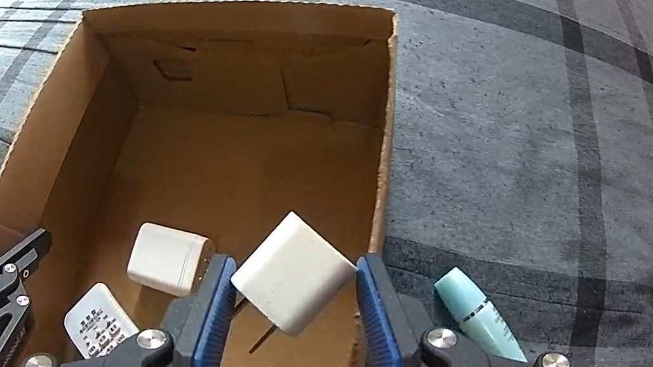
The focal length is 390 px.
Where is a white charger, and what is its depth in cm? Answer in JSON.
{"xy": [295, 272], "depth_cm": 11.1}
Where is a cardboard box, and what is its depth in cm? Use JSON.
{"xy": [210, 120], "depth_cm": 31.3}
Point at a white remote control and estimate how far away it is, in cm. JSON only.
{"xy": [98, 323], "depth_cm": 22.4}
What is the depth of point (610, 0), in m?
0.371
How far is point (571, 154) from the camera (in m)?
0.277
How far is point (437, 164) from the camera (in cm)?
28.2
